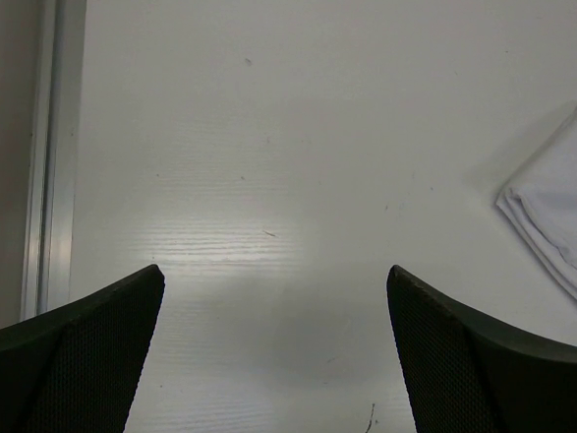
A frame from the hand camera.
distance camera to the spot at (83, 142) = 0.350 meters
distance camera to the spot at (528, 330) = 0.368 meters
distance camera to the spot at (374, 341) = 0.351 meters
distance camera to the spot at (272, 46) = 0.383 meters
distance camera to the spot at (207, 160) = 0.359 meters
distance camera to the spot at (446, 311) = 0.096 meters
